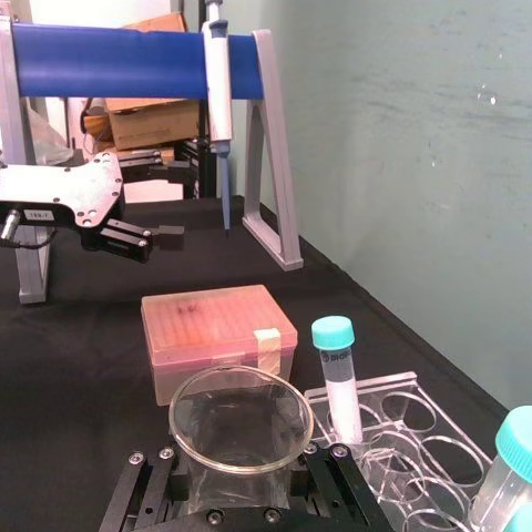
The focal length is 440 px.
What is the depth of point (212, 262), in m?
0.57
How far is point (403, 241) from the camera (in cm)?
81.1
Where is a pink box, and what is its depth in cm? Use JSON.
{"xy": [197, 331], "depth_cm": 34.8}
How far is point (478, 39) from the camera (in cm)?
61.7
